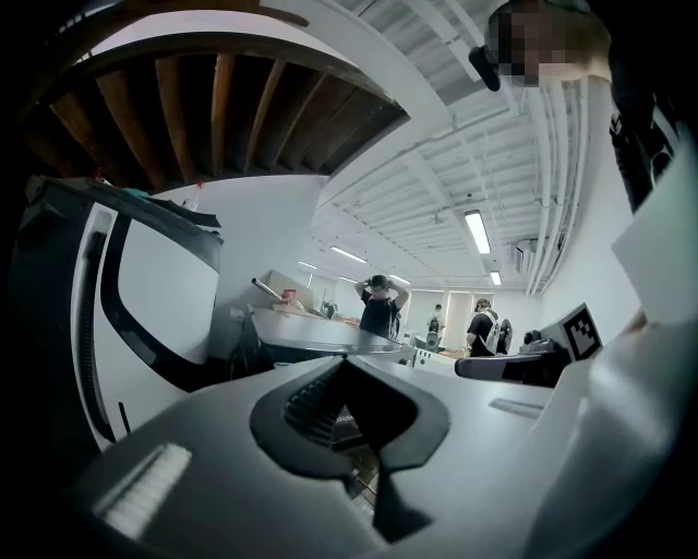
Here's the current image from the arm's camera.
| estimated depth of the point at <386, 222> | 3.0 m |
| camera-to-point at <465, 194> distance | 1.8 m |
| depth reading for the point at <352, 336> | 0.6 m |
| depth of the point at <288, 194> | 1.7 m |
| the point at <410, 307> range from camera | 5.1 m |
